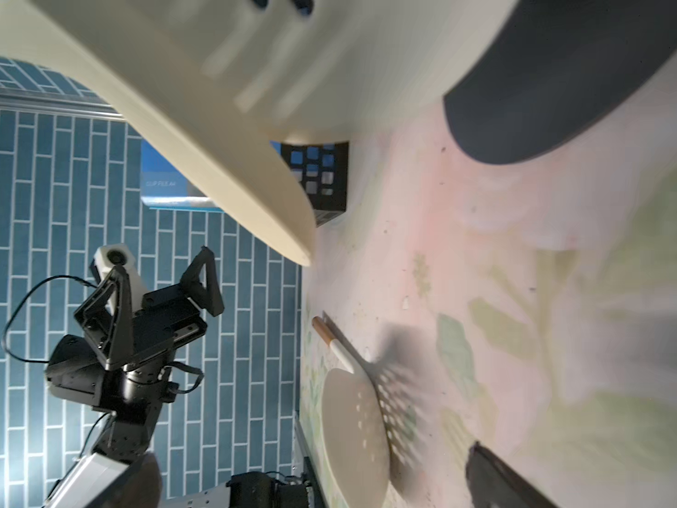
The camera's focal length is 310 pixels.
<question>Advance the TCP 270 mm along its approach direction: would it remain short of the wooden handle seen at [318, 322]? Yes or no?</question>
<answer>Yes.</answer>
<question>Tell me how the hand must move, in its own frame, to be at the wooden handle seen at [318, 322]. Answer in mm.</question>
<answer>17 mm right; 184 mm down; 358 mm forward.</answer>
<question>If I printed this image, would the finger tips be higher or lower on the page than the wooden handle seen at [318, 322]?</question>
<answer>Lower.</answer>
